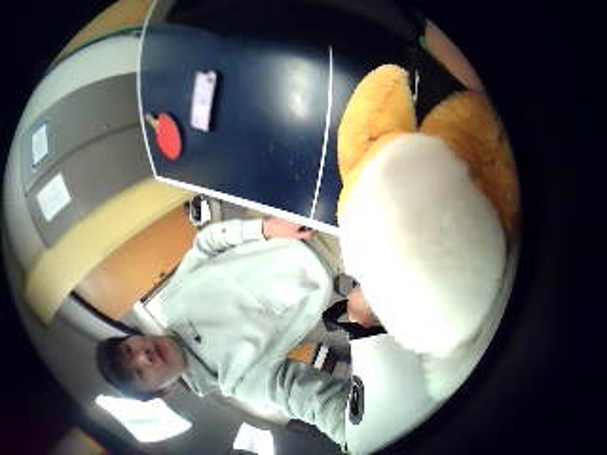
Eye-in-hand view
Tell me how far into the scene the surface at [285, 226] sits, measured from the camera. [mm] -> 388 millimeters
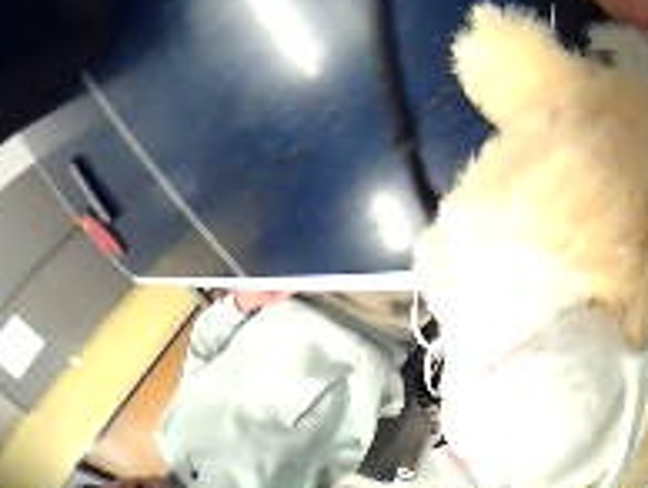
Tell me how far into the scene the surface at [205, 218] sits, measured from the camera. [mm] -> 267 millimeters
